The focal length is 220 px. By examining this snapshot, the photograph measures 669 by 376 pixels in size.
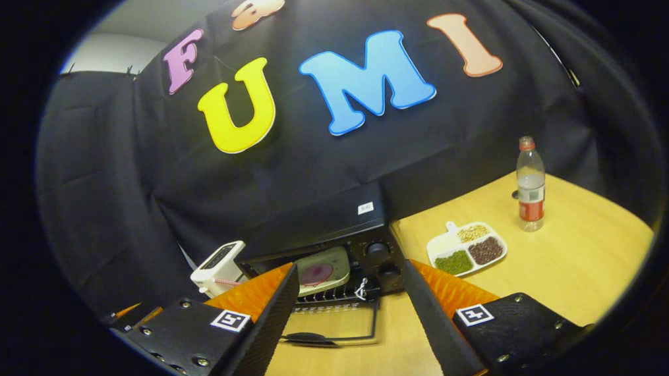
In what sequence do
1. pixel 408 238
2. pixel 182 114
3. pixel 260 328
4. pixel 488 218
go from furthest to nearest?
pixel 182 114 → pixel 408 238 → pixel 488 218 → pixel 260 328

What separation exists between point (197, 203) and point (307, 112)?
0.617 meters

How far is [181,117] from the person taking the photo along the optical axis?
0.653m

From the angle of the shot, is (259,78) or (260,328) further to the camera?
(259,78)

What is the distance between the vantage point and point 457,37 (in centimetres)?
41.4

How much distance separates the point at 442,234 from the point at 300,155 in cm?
47.0

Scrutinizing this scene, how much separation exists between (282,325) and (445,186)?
605mm

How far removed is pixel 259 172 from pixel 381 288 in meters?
0.531

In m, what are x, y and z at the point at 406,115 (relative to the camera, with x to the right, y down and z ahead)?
(0.198, -0.227, 0.528)

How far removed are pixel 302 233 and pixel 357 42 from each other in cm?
60.2

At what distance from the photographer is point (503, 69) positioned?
1.353 ft

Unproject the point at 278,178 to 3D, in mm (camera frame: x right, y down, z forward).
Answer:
(-179, -32, 658)

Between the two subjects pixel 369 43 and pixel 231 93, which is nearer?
pixel 369 43

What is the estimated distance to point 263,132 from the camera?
0.609 m

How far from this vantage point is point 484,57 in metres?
0.416

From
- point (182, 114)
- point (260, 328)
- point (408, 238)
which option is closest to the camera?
point (260, 328)

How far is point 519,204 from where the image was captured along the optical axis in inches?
11.82

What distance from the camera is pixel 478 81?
1.480 ft

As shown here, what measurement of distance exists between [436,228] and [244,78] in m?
0.785

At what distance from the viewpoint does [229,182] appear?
27.54 inches

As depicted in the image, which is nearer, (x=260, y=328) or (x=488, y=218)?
(x=260, y=328)

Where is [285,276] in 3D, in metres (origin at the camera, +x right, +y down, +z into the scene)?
(-0.034, 0.068, 0.128)

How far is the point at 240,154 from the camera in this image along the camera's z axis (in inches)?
25.73
